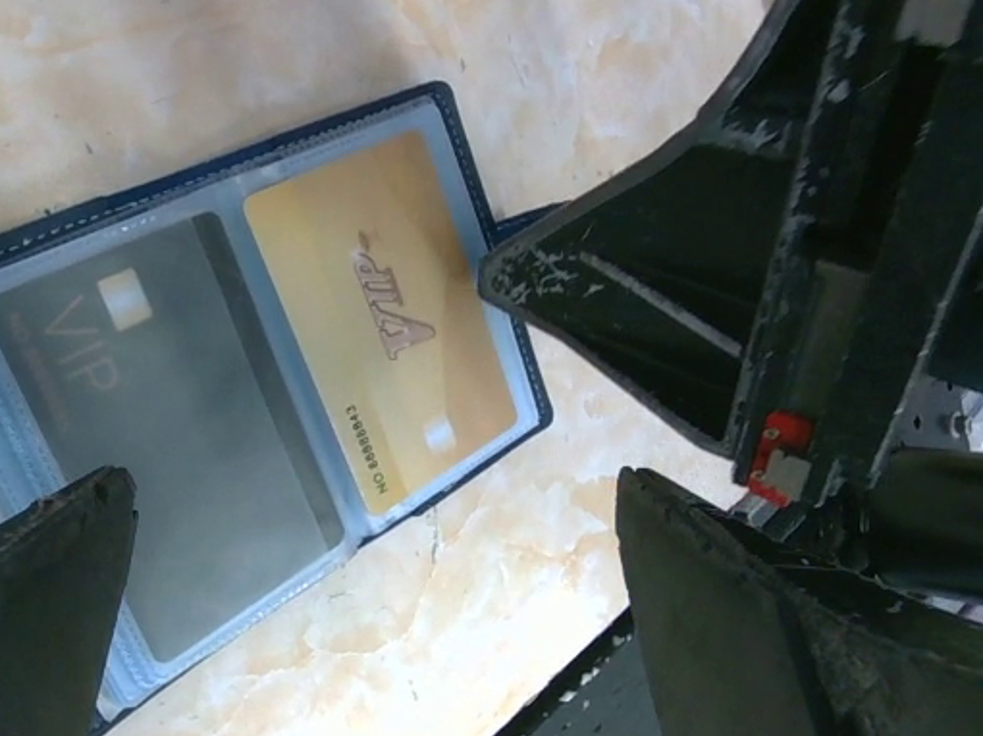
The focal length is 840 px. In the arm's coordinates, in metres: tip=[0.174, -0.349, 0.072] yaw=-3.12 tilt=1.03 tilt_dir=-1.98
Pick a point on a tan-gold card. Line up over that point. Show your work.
Tan-gold card: at (349, 222)
Where the gripper would land: (251, 470)
Offset right in the picture ~ 0.025 m
Offset up in the picture ~ 0.059 m
Picture right, in the arm's axes = (cos(yaw), sin(yaw)) = (cos(-3.12), sin(-3.12)) = (-1.000, -0.022)
Picture up, in the arm's axes = (-sin(yaw), cos(yaw)) = (0.022, -1.000)
Move = offset right * picture right + offset up * picture up = 0.025 * (-1.000, -0.022) + 0.059 * (0.022, -1.000) = (-0.024, -0.060) m
Target = tip + move = (0.174, -0.349) + (-0.024, -0.060) = (0.150, -0.409) m
Distance to move = sqrt((-0.024)**2 + (-0.060)**2) = 0.065 m
Lined up before moving (within 0.02 m)? 0.065 >= 0.02, so no
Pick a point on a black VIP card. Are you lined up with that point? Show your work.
Black VIP card: at (128, 334)
Where the gripper would land: (251, 470)
Offset right in the picture ~ -0.029 m
Offset up in the picture ~ 0.030 m
Picture right, in the arm's axes = (cos(yaw), sin(yaw)) = (cos(-3.12), sin(-3.12)) = (-1.000, -0.022)
Picture up, in the arm's axes = (-sin(yaw), cos(yaw)) = (0.022, -1.000)
Move = offset right * picture right + offset up * picture up = -0.029 * (-1.000, -0.022) + 0.030 * (0.022, -1.000) = (0.030, -0.029) m
Target = tip + move = (0.174, -0.349) + (0.030, -0.029) = (0.204, -0.378) m
Distance to move = sqrt(0.030**2 + (-0.029)**2) = 0.042 m
Lined up (within 0.02 m)? 0.042 >= 0.02, so no
